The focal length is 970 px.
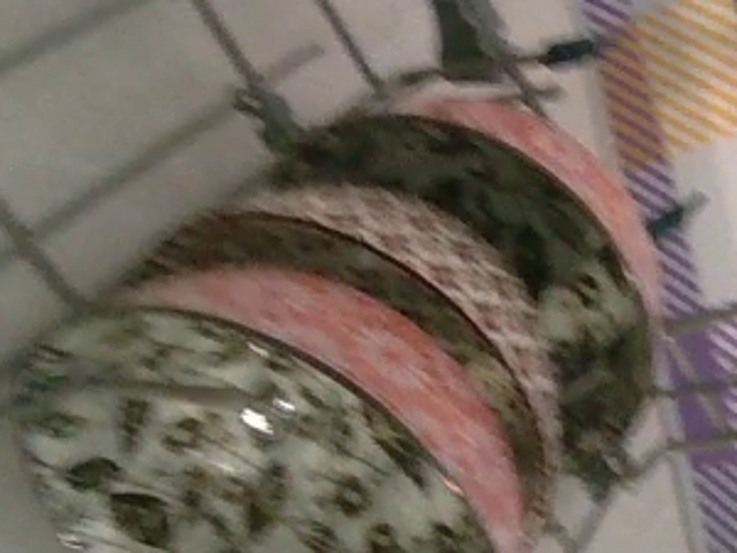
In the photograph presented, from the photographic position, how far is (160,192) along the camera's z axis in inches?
10.97

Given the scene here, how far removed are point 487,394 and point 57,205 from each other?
13.1 cm

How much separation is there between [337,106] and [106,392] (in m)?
0.13

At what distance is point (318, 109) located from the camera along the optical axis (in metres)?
0.32

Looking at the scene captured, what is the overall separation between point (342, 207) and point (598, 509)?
228mm

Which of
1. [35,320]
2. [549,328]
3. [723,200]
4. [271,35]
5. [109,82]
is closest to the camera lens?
[549,328]

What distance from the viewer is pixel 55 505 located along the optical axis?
23.9cm

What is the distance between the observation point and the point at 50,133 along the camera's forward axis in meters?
0.26

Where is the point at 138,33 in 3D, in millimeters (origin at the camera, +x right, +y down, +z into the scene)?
(-66, -70, 287)

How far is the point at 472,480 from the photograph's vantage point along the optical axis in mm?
176

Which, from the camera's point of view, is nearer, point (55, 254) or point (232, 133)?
point (55, 254)

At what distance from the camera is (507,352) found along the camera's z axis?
0.668 feet

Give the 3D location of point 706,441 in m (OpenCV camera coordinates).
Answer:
(0.186, 0.091, 0.516)

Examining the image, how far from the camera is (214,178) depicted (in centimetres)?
29.1

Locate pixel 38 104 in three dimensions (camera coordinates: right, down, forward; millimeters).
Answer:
(-86, -45, 264)

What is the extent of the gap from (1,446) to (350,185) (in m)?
0.10

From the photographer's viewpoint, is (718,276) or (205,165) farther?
(718,276)

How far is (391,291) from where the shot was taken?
7.75 inches

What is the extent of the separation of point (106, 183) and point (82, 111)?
0.02 metres

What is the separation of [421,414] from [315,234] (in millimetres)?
51

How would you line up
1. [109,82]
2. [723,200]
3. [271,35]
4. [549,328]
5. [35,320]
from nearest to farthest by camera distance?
[549,328] → [35,320] → [109,82] → [271,35] → [723,200]

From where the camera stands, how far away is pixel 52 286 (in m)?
0.26

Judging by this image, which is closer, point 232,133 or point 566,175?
point 566,175
